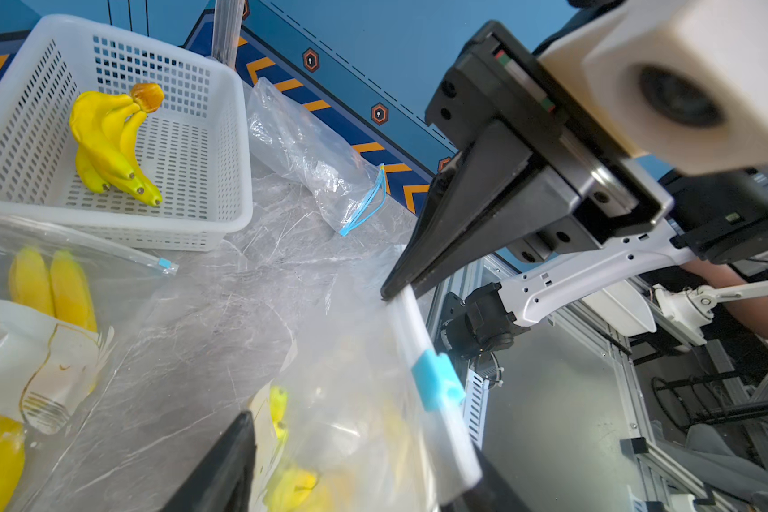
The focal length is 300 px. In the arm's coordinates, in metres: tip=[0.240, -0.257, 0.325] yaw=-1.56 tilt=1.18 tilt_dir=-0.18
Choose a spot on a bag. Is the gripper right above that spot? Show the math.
Bag: pixel (3, 393)
Spot straight below the gripper: (223, 484)
Gap right in the picture ≈ -0.166 m
Gap up in the picture ≈ 0.038 m
Picture right, in the arm's axes = (cos(yaw), sin(yaw)) = (cos(-1.56), sin(-1.56)) = (0.011, -1.000)
Picture up, in the arm's axes = (-sin(yaw), cos(yaw)) = (1.000, 0.011)
Move = gap right · picture right + gap up · picture up = -0.166 · (0.011, -1.000) + 0.038 · (1.000, 0.011) = (0.036, 0.166) m
Goal = tip + move = (0.240, -0.257) + (0.036, 0.166) = (0.276, -0.091) m
Distance to move = √(0.036² + 0.166²) = 0.170 m
Lined up (within 0.02 m)? 0.170 ≥ 0.02, so no
